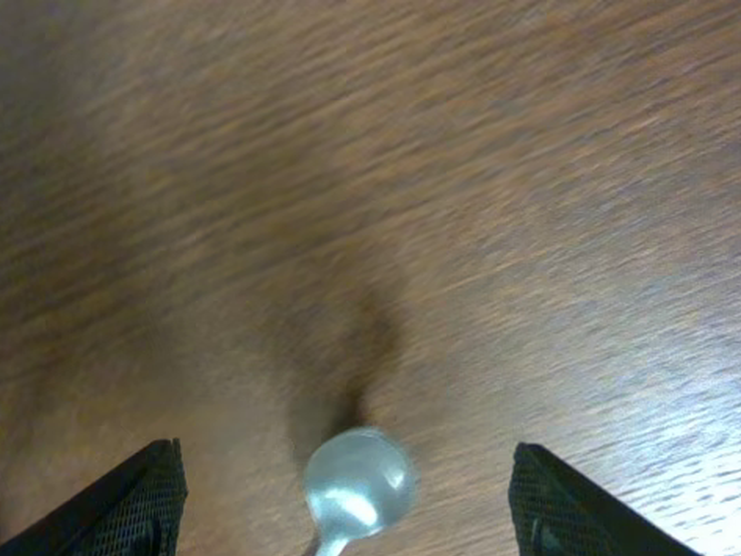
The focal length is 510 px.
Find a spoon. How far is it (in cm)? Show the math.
Pixel: (362, 478)
Edges: (312, 513), (404, 454)
Span in the image = √((404 - 312)² + (513 - 454)²) = 109 px
True span ≈ 2.7 cm
Depth = focal length · true span / span in the image = 510 · 2.7 / 109 = 12.6 cm
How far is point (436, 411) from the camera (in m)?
0.13
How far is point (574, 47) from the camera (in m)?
0.12
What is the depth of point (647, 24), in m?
0.12
